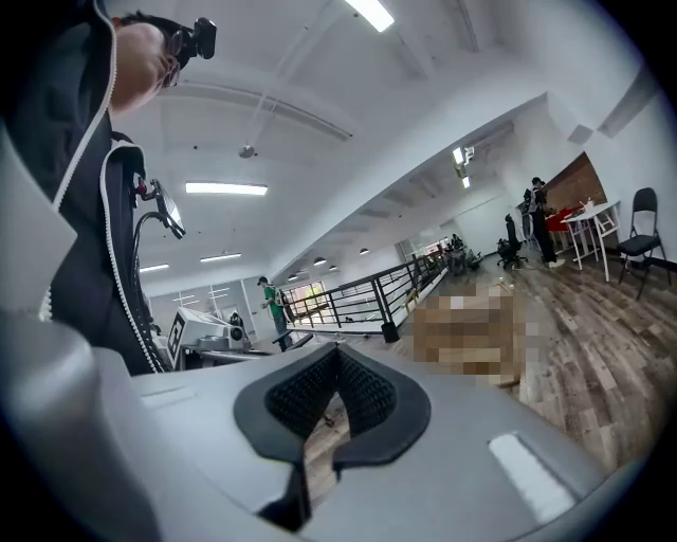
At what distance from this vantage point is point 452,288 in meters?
3.47

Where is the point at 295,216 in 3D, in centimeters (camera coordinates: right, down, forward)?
(-116.1, -129.7, 417.1)

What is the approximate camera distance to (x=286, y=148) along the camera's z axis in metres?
2.47

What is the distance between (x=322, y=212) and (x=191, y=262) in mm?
4731

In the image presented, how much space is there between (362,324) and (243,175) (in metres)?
3.85

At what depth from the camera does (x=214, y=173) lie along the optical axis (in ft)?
7.53

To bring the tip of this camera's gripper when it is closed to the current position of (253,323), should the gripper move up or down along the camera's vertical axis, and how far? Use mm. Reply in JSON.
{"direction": "down", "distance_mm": 2069}

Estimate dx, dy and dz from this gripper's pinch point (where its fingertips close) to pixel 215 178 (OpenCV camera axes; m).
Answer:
(-2.380, -1.717, 2.315)

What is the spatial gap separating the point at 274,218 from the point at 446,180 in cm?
635.9

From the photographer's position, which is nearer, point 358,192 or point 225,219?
point 358,192

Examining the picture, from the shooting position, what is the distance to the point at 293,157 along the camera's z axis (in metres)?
2.72

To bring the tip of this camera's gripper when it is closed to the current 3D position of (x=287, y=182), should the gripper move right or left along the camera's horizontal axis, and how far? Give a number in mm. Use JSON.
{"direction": "left", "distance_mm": 1168}

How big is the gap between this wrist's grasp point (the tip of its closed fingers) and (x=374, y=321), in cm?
304.3

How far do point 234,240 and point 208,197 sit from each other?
7.923 ft

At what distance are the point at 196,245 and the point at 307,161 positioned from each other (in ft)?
14.78

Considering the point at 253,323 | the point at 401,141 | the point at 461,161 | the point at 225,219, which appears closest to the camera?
the point at 401,141

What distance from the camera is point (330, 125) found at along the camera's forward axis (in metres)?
2.12

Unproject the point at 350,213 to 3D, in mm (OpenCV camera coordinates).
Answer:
(217, -895, 2732)

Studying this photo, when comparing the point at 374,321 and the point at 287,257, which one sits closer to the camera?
the point at 374,321

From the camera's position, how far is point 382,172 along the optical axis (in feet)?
7.15

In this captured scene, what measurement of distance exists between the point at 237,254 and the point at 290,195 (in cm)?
253.2

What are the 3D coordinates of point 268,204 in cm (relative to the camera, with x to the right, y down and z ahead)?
(-186.2, -157.4, 390.0)

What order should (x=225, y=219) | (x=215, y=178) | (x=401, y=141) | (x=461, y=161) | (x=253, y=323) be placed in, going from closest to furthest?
(x=401, y=141), (x=215, y=178), (x=461, y=161), (x=225, y=219), (x=253, y=323)

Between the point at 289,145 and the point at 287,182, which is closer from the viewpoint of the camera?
the point at 289,145

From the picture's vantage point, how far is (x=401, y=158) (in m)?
1.92

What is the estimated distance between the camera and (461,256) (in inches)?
169.98

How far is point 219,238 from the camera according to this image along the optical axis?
4508mm
